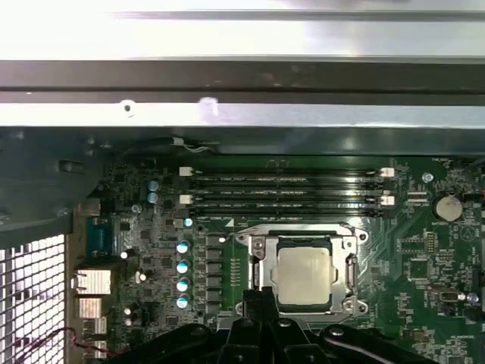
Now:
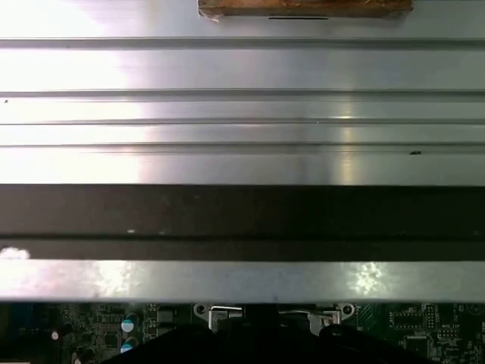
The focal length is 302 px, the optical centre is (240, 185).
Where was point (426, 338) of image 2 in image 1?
[426, 260]
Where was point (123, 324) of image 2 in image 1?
[179, 247]
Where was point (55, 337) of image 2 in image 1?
[124, 256]
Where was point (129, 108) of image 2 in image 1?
hidden
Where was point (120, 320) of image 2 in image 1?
[174, 245]
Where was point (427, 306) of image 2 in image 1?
[428, 234]
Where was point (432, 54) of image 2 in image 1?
[436, 24]
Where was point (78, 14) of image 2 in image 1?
out of view
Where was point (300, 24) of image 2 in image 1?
out of view
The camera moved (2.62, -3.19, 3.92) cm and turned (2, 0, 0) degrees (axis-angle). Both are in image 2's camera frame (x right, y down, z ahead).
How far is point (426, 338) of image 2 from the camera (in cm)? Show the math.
Same point in image 1: (426, 260)
Lens distortion: small
Corrected for the turn = (426, 260) rotated by (-2, 0, 0) degrees = (428, 271)
Parallax in y = 271 - 338 = -67 px
Pixels from centre = 271 - 185 = 86 px
Depth = (focal length * move down - pixels from centre * move ahead) / parallax = (302 * (-3.19) - 86 * 3.92) / (-67) = (-963.38 - 337.12) / (-67) = -1300.5 / (-67) = 19.4 cm
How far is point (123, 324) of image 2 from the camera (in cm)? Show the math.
Same point in image 1: (179, 247)
Lens distortion: small
Corrected for the turn = (179, 247) rotated by (-2, 0, 0) degrees = (179, 258)
Parallax in y = 258 - 324 = -66 px
Pixels from centre = 258 - 185 = 73 px
Depth = (focal length * move down - pixels from centre * move ahead) / parallax = (302 * (-3.19) - 73 * 3.92) / (-66) = (-963.38 - 286.16) / (-66) = -1249.54 / (-66) = 18.9 cm
